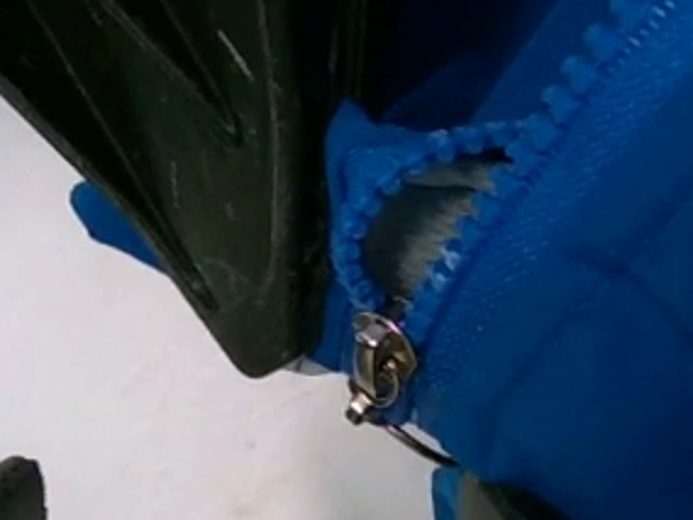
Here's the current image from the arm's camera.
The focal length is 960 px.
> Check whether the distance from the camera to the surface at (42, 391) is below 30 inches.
Yes
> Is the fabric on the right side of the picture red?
No, it is blue.
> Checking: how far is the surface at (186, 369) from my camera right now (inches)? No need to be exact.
12
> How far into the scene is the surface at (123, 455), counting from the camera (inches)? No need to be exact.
13
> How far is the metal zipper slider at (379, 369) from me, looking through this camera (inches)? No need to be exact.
5
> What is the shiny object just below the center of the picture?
A metal zipper slider
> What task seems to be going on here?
The gripper seems to be working on a zipper on a blue fabric item.
